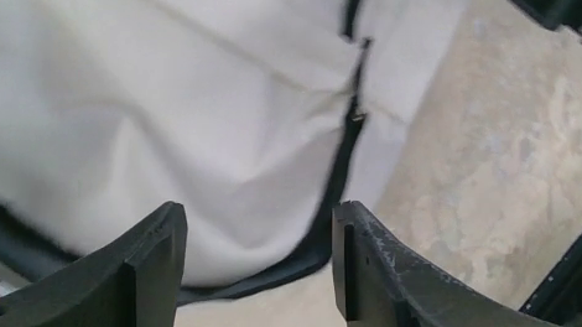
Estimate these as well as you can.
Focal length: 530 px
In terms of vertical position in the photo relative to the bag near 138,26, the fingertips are further down.
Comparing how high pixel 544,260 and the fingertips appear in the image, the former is lower.
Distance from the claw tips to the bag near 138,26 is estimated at 18.7cm.
